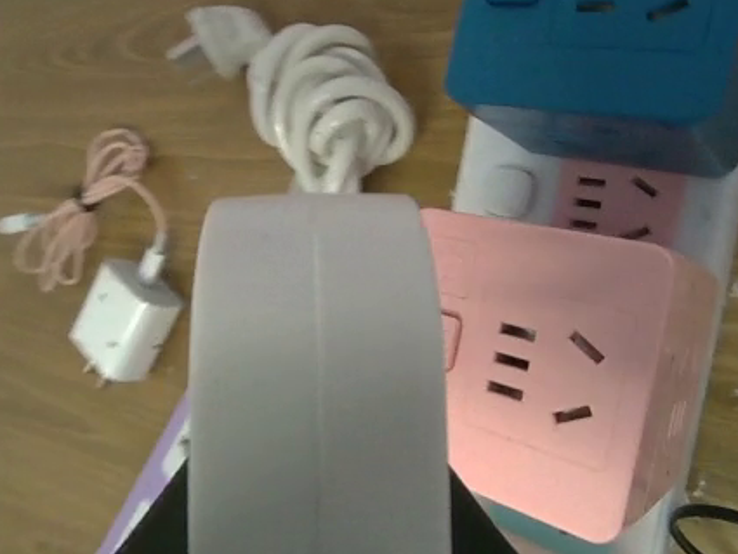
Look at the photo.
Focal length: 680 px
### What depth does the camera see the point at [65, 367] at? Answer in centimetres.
36.2 centimetres

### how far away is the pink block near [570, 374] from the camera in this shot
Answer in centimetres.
14.0 centimetres

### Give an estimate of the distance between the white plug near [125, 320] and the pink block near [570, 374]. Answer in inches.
8.6 inches

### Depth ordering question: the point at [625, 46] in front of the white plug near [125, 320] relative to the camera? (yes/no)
yes

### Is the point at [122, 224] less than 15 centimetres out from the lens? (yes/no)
no

